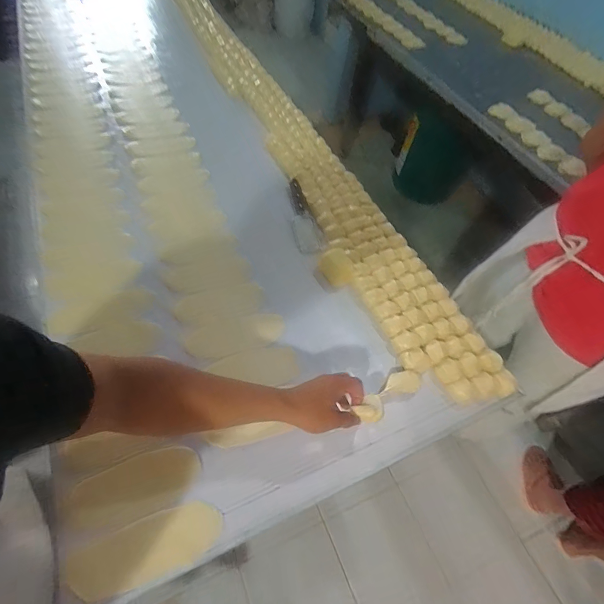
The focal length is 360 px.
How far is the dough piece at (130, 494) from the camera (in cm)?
52.2
